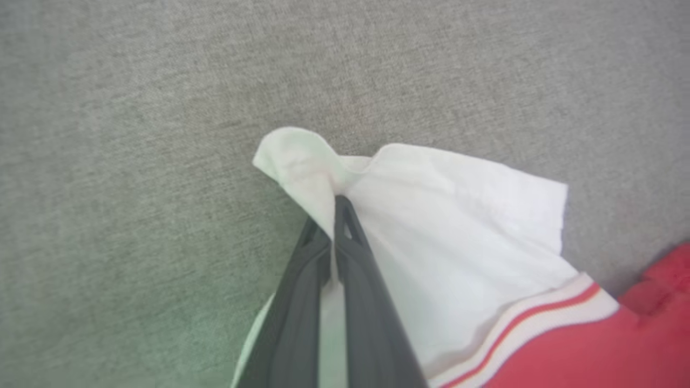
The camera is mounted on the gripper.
**Depth-wise, the spot at (177, 104) or the spot at (534, 285): which comes first? Format: JSON**
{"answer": "spot at (177, 104)"}

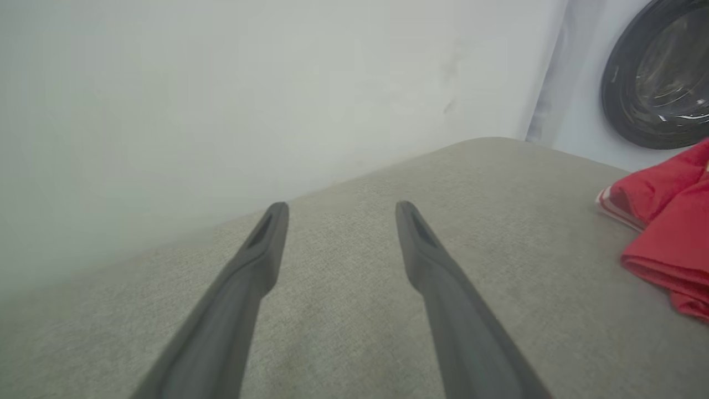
**Depth-wise, the spot at (211, 218) or the spot at (330, 244): which comes first? Format: JSON**
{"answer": "spot at (330, 244)"}

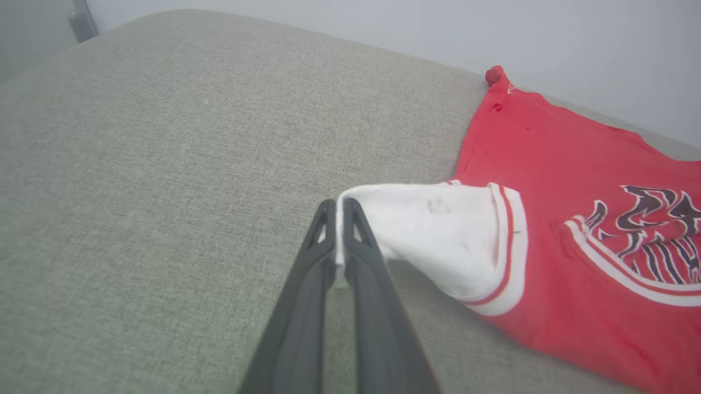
**Depth-wise, the spot at (166, 149) or the spot at (615, 28): which comes first? Format: JSON**
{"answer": "spot at (166, 149)"}

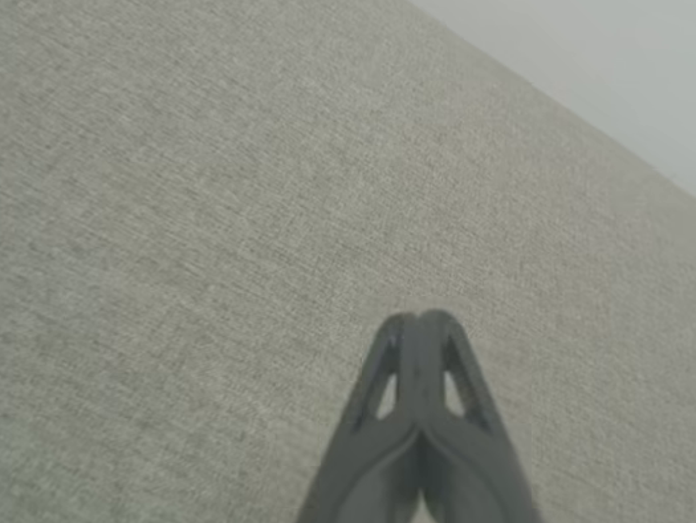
**Depth-wise, the spot at (102, 100) or the spot at (178, 325): which comes first? Format: JSON**
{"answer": "spot at (178, 325)"}

